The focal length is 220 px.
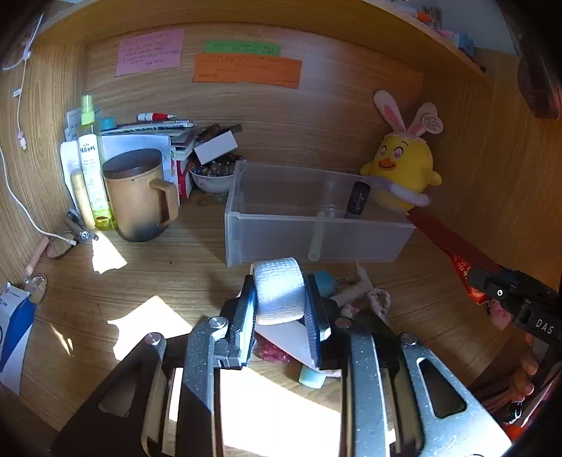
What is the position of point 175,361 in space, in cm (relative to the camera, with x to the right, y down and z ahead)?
(-4.0, 5.1, 6.3)

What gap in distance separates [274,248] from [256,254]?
0.023m

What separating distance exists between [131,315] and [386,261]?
13.96 inches

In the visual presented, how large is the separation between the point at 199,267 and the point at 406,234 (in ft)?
0.932

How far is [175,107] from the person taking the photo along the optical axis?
34.3 cm

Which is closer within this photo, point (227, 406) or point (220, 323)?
point (220, 323)

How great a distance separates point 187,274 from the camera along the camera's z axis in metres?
0.241

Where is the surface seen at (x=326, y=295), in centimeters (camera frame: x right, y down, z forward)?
(4.9, 7.3, 22.2)

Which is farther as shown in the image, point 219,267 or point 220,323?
point 219,267

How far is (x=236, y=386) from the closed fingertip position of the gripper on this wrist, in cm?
11.1

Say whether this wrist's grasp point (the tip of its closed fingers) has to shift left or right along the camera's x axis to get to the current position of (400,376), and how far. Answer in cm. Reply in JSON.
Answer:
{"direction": "right", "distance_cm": 4.1}

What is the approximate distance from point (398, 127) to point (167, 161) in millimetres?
478

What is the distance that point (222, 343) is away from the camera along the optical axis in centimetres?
7.2

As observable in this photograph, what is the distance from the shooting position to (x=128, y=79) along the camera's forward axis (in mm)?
274

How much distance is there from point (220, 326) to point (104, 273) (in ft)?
0.816

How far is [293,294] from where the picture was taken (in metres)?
0.109

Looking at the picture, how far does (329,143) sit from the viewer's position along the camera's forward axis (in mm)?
458

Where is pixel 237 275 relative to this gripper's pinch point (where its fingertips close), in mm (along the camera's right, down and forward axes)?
(-52, 23, 123)

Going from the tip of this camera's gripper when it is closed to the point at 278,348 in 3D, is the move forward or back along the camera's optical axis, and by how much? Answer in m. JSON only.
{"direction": "forward", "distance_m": 0.048}

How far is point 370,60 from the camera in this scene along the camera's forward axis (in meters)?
0.341

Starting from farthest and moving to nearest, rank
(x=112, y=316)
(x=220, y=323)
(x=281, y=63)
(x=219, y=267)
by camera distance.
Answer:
1. (x=281, y=63)
2. (x=219, y=267)
3. (x=112, y=316)
4. (x=220, y=323)

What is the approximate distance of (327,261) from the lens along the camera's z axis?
0.949ft

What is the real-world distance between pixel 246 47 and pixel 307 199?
0.325 m

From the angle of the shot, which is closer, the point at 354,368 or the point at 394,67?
the point at 354,368

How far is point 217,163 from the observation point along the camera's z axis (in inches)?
14.05

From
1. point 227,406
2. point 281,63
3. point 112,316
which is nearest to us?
point 227,406

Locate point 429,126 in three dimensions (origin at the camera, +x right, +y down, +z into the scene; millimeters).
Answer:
(330, -225, 358)
